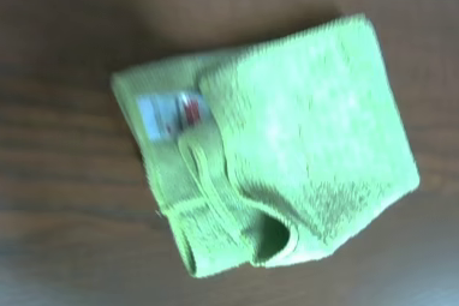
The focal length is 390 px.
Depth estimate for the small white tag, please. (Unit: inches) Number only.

7.1

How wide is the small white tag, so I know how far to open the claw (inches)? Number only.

0.8

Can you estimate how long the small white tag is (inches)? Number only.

1.2

